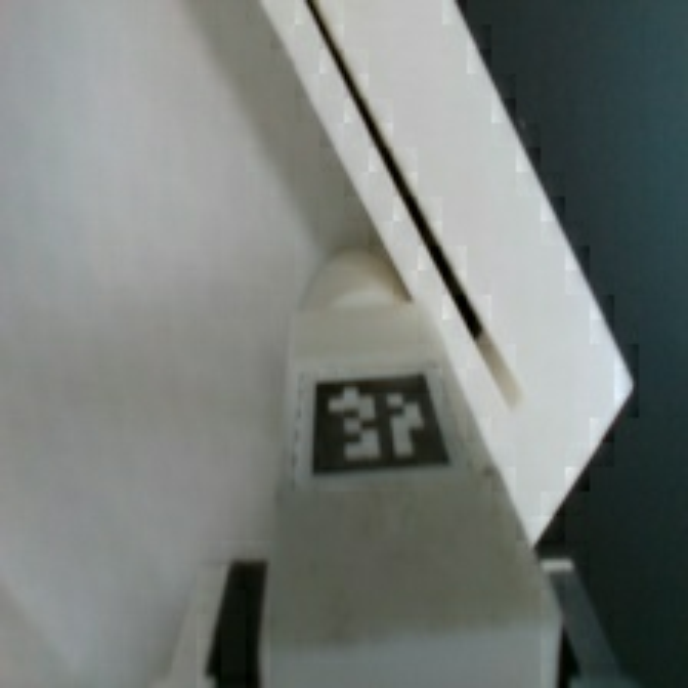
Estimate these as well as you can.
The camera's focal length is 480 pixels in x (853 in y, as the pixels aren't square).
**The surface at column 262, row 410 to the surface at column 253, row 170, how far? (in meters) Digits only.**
0.038

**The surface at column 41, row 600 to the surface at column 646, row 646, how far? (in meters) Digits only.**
0.193

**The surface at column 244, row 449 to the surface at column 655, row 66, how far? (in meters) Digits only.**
0.128

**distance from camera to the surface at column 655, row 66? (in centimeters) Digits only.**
13.2

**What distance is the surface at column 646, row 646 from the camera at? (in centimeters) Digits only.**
16.3

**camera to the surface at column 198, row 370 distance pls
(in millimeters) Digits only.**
135

